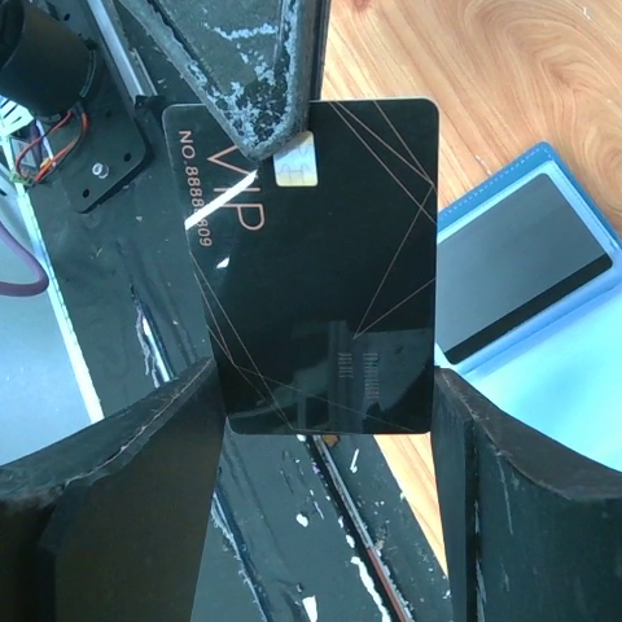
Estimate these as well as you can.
check: width of the black VIP card at pixel (307, 220) < 2 cm? Format: JSON
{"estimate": false}

Which sits in front relative to the camera, the card holder at pixel (586, 357) or the black VIP card at pixel (307, 220)? Format: JSON
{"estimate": "black VIP card"}

How far apart are the black VIP card at pixel (307, 220) and the card holder at pixel (586, 357) in real space, point to point? I need it in centimetres. Format: JSON
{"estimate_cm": 16.6}

